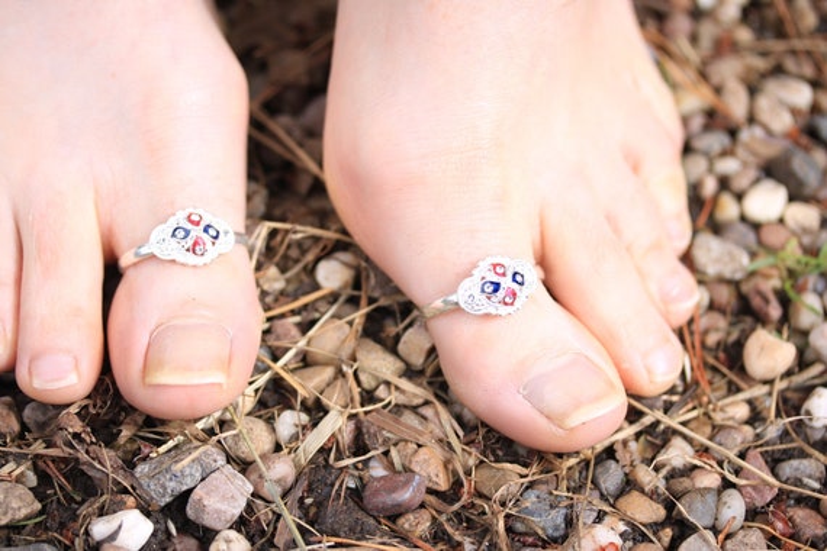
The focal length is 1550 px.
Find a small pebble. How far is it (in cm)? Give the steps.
Pixel: (219, 499)
Edge pixels: (195, 522), (243, 476)
Apparent size = sqrt((243 - 195)^2 + (522 - 476)^2) = 66 px
True size: about 1.0 cm
Distance = focal length * true size / apparent size = 1550 * 1.0 / 66 = 23.5 cm
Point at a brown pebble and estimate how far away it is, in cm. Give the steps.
Pixel: (393, 493)
Edge pixels: (361, 500), (425, 486)
Apparent size = sqrt((425 - 361)^2 + (500 - 486)^2) = 66 px
True size: about 1.0 cm
Distance = focal length * true size / apparent size = 1550 * 1.0 / 66 = 23.5 cm
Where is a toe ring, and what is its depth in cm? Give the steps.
Pixel: (186, 239)
Edge pixels: (118, 260), (245, 235)
Apparent size = sqrt((245 - 118)^2 + (260 - 235)^2) = 129 px
True size: about 2.1 cm
Distance = focal length * true size / apparent size = 1550 * 2.1 / 129 = 25.2 cm
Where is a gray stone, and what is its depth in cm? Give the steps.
Pixel: (177, 471)
Edge pixels: (142, 486), (221, 451)
Apparent size = sqrt((221 - 142)^2 + (486 - 451)^2) = 86 px
True size: about 1.3 cm
Distance = focal length * true size / apparent size = 1550 * 1.3 / 86 = 23.4 cm
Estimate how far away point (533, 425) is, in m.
0.244
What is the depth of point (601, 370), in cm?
25.1
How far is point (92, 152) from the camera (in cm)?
26.3
